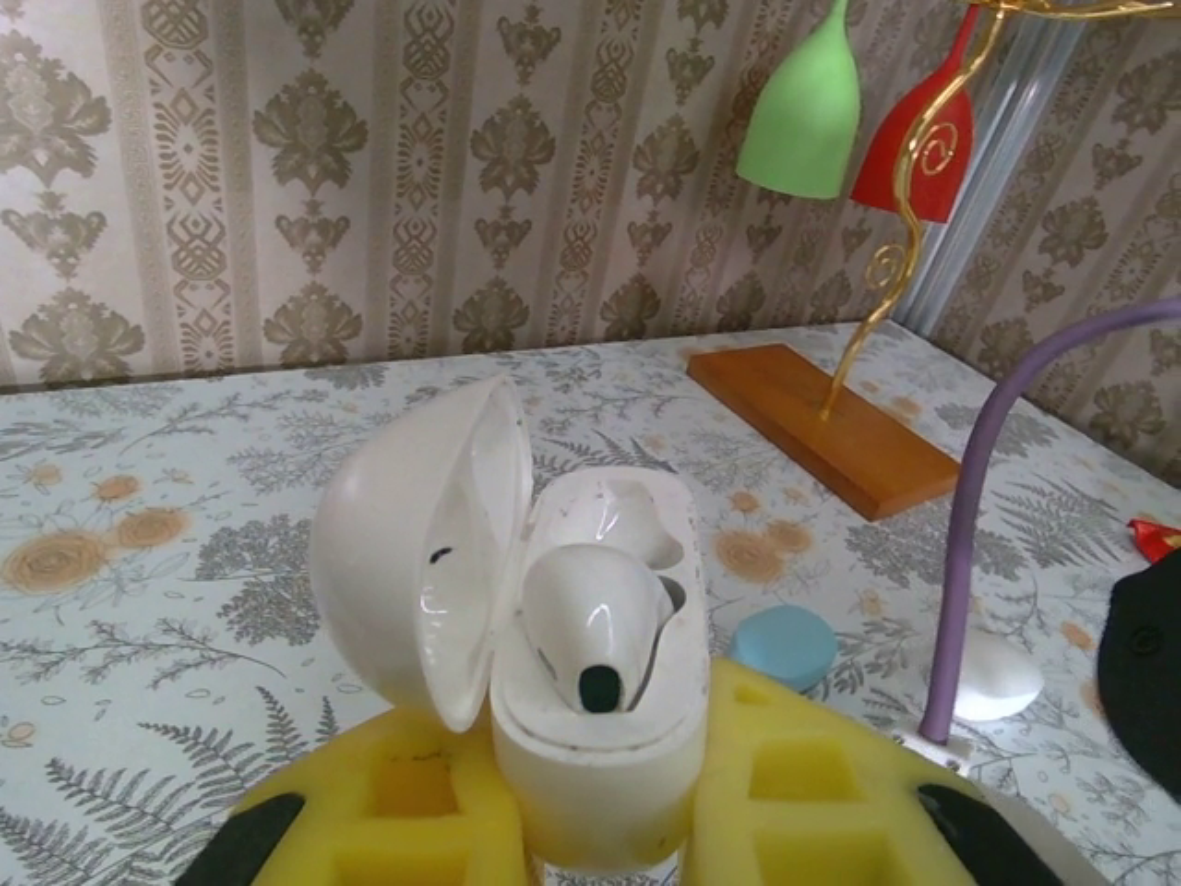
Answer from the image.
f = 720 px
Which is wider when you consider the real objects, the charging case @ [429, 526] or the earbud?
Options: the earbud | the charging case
the charging case
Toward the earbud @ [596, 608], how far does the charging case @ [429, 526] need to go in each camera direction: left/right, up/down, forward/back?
Right: 14 mm, down: 7 mm and forward: 2 mm
